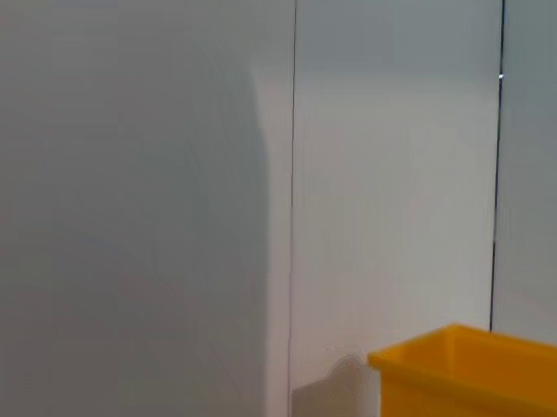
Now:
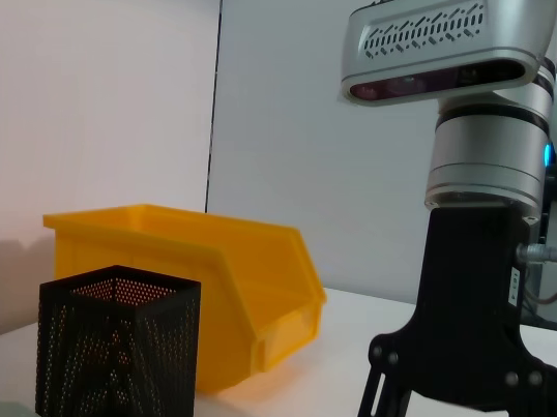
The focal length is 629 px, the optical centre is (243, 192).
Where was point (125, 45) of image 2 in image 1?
[415, 141]
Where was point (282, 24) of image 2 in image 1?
out of view
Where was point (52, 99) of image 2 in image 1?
[351, 214]
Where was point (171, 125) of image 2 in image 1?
[457, 218]
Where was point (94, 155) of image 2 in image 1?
[388, 264]
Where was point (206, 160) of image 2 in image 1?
[490, 249]
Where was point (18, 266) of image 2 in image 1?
[323, 394]
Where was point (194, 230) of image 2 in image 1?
[527, 364]
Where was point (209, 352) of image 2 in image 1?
out of view
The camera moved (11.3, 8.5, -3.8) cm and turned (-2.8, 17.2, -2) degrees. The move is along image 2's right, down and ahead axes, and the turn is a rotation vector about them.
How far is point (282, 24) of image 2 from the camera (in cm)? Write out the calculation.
Match in image 1: out of view, so can't triangulate
Estimated depth ~ 85.9 cm
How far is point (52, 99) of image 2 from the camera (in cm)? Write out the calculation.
Match in image 1: (351, 214)
Lens distortion: small
With the camera's turn undone = (351, 214) rotated by (2.8, -17.2, 2) degrees = (160, 183)
Parallax in x = 160 - 52 = 108 px
Pixels from centre = 160 - 243 = -83 px
Depth = (focal length * move right - pixels from centre * move ahead) / parallax = (629 * 11.3 - (-83) * (-3.8)) / 108 = (7107.7 - 315.4) / 108 = 6792.3 / 108 = 62.9 cm
